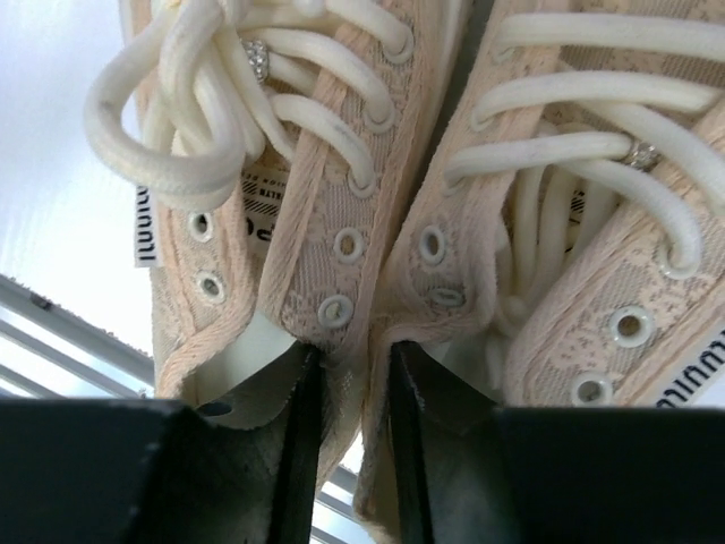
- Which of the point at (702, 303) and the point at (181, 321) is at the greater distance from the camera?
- The point at (181, 321)
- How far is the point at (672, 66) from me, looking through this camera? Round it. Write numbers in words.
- Four inches
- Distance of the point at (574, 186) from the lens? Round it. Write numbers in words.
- Four inches
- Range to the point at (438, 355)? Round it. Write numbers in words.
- Five inches
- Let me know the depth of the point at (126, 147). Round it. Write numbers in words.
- Three inches
